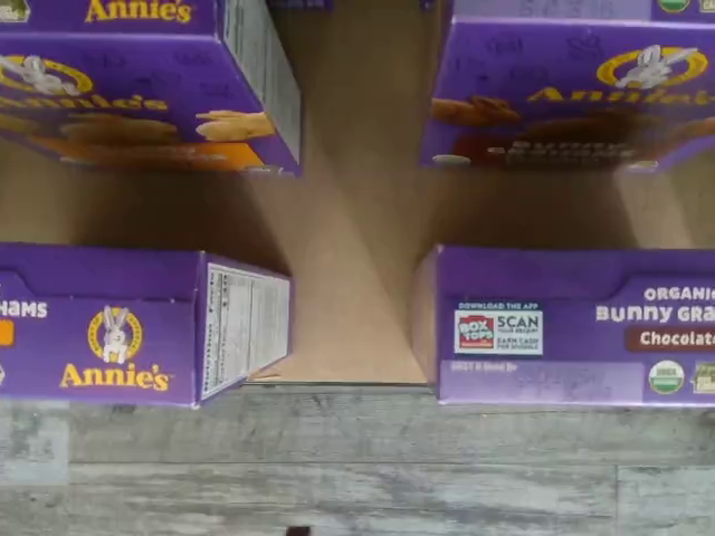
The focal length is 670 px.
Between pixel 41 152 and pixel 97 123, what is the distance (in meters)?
0.090

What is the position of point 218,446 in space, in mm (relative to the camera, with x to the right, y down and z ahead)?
(-102, 114, 464)

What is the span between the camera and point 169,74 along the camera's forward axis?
228 millimetres

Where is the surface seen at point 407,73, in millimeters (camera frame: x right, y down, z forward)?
(24, -122, 397)

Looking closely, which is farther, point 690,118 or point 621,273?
point 690,118

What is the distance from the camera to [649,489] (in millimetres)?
455

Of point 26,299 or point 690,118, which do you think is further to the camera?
point 690,118

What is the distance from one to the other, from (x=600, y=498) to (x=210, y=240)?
0.307 metres

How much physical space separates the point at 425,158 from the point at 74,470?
1.051 ft

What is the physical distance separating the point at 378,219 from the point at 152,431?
8.64 inches

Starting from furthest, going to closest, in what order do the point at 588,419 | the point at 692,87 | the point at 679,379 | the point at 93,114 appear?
1. the point at 588,419
2. the point at 93,114
3. the point at 692,87
4. the point at 679,379

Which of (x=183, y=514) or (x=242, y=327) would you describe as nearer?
(x=242, y=327)

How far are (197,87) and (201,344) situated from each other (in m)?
0.098

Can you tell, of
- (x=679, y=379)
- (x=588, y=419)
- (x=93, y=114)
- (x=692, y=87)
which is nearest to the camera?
(x=679, y=379)

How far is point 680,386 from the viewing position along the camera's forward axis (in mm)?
191

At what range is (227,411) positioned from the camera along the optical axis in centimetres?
46.5

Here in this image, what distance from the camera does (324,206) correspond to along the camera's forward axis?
396 mm

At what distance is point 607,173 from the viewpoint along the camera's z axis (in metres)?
0.389

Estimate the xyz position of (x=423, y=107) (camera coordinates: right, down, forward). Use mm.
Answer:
(33, -101, 396)

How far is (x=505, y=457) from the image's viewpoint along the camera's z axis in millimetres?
458

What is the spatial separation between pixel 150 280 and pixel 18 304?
39 millimetres

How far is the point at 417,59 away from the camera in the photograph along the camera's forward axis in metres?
0.397

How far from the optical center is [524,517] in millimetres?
456
